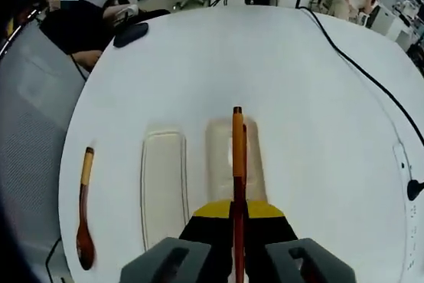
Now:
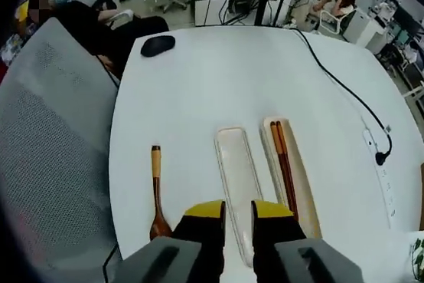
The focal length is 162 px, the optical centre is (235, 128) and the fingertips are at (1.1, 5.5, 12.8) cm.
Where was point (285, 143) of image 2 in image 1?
[247, 154]
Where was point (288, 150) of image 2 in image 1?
[248, 163]
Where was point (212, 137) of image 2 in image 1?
[142, 141]
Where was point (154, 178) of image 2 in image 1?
[82, 185]
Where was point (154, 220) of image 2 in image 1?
[78, 232]
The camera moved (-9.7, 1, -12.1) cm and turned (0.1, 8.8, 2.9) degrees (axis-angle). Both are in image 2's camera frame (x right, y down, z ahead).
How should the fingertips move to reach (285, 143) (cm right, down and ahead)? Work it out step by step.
Same point in image 1: (247, 154)
Lens distortion: small
With the camera's turn undone = (247, 154) rotated by (-0.1, -8.8, -2.9) degrees = (223, 154)
Parallax in x = 223 - 285 = -62 px
Pixels from centre = 223 - 235 = -12 px
Depth = (focal length * move right - pixels from centre * move ahead) / parallax = (162 * (-9.7) - (-12) * (-12.1)) / (-62) = (-1571.4 - 145.2) / (-62) = -1716.6 / (-62) = 27.7 cm
Right of the camera ≈ 9.0 cm
Down from the camera ≈ 2.6 cm
From the fingertips = (right, down, depth) - fingertips = (9.0, 2.6, 27.7) - (1.1, 5.5, 12.8) = (7.9, -2.9, 14.9) cm
Between the fingers? no
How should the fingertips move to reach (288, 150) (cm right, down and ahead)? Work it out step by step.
Same point in image 1: (248, 163)
Lens distortion: small
With the camera's turn undone = (248, 163) rotated by (-0.1, -8.8, -2.9) degrees = (225, 163)
Parallax in x = 225 - 288 = -63 px
Pixels from centre = 225 - 235 = -10 px
Depth = (focal length * move right - pixels from centre * move ahead) / parallax = (162 * (-9.7) - (-10) * (-12.1)) / (-63) = (-1571.4 - 121) / (-63) = -1692.4 / (-63) = 26.9 cm
Right of the camera ≈ 9.2 cm
Down from the camera ≈ 3.9 cm
From the fingertips = (right, down, depth) - fingertips = (9.2, 3.9, 26.9) - (1.1, 5.5, 12.8) = (8.1, -1.6, 14.1) cm
Between the fingers? no
